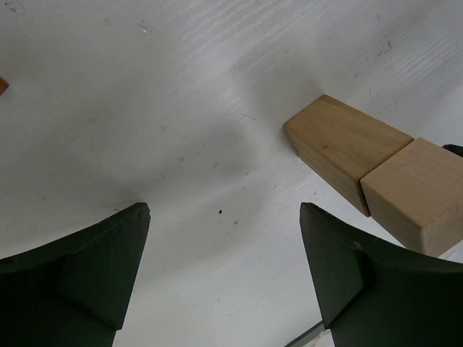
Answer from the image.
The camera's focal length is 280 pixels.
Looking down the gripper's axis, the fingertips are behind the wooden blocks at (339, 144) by 7 millimetres.
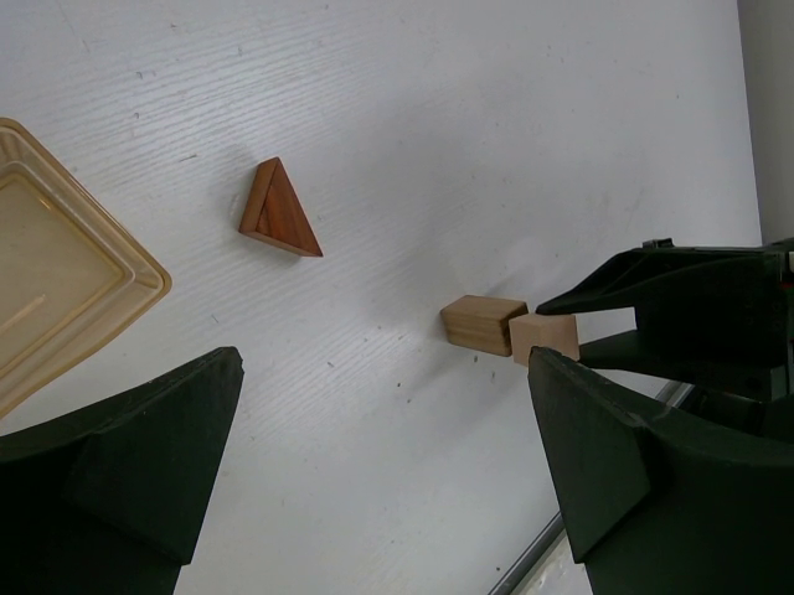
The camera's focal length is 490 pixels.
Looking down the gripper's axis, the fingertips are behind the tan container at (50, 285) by 69 millimetres.
